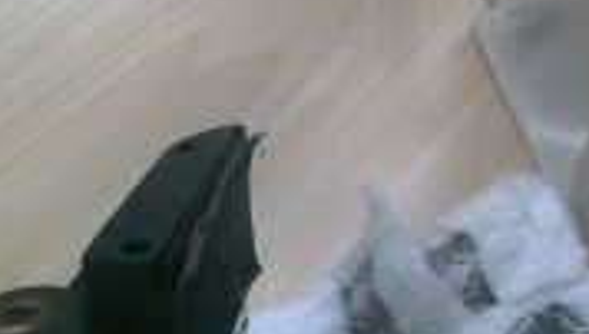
Question: How do point column 296, row 163 and point column 51, row 21 compare, which is closer to the camera?
Answer: Point column 296, row 163.

Question: What is the depth value of point column 140, row 167?
Answer: 0.181 m.

Question: Please tell me the depth of point column 527, row 114 as seen from the camera.
Answer: 0.173 m.

Question: I want to know how far point column 286, row 64 is from the camera.
Answer: 0.191 m.

